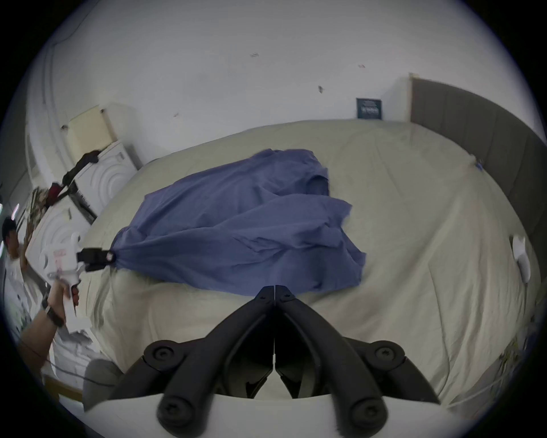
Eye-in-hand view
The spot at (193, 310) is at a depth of 20.7 cm.
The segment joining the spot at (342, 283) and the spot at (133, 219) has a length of 61.5 cm.
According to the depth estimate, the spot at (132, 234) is 32.3 cm from the camera.
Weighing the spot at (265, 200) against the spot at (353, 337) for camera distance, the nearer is the spot at (353, 337).
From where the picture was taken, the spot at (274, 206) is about 27.0 cm away.
